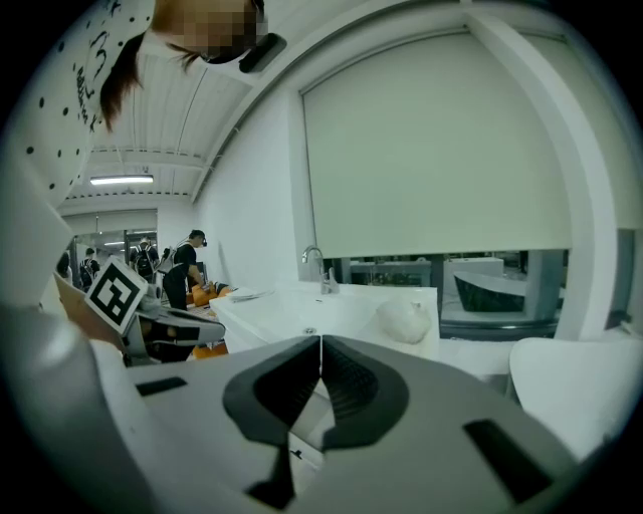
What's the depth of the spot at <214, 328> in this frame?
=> 7.1 in
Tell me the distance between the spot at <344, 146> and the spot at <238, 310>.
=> 46.2 in
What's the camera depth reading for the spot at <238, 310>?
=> 27.4 in
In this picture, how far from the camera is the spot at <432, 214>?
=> 24.5 in
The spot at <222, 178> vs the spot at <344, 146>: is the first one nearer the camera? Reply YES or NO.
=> NO
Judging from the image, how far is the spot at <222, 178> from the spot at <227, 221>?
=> 29.6 in
